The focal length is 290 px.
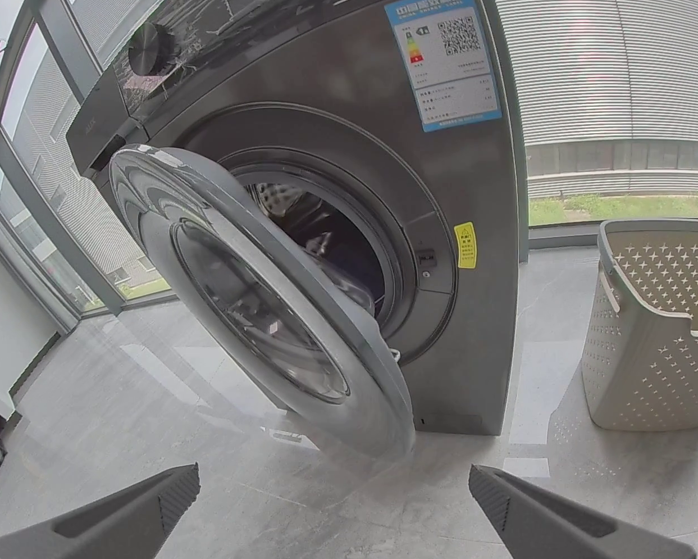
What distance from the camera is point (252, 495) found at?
0.585 m

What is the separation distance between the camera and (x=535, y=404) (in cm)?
56.4

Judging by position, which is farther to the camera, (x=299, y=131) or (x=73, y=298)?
(x=73, y=298)

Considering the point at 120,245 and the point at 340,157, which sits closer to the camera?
the point at 340,157

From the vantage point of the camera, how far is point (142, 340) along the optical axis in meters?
1.557

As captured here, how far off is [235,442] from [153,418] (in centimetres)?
49.1

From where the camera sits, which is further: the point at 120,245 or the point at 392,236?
the point at 120,245

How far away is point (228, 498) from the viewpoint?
1.942ft

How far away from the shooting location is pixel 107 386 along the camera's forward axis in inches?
50.23

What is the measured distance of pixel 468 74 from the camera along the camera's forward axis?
0.202m

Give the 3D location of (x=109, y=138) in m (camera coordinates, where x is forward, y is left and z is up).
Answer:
(0.311, 0.320, 0.207)

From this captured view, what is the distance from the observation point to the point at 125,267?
6.419 feet

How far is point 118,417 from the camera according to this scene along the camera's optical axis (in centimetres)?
101.2

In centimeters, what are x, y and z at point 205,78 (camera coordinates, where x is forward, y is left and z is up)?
(24.7, 13.8, 20.6)

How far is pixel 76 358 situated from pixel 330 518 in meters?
2.720

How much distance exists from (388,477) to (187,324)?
1.365 m

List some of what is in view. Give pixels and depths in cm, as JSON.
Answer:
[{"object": "drum", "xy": [325, 239], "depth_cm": 39.2}]

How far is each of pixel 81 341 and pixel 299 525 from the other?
298.1 centimetres
